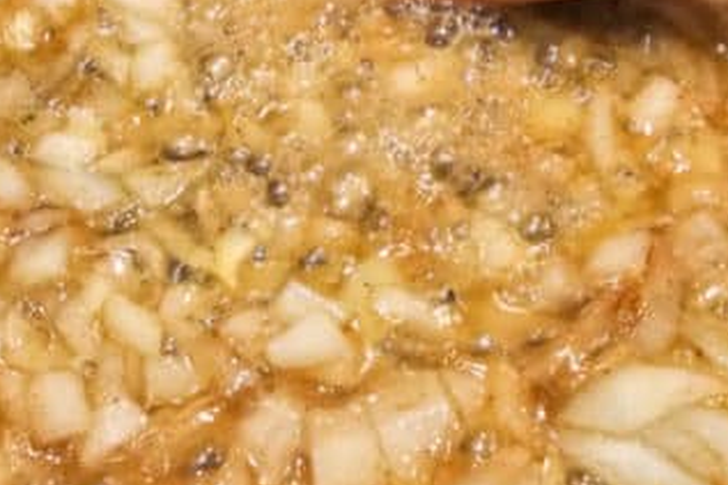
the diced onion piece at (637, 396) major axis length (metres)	0.025
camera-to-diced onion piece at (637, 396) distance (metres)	0.300
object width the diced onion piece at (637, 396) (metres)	0.010
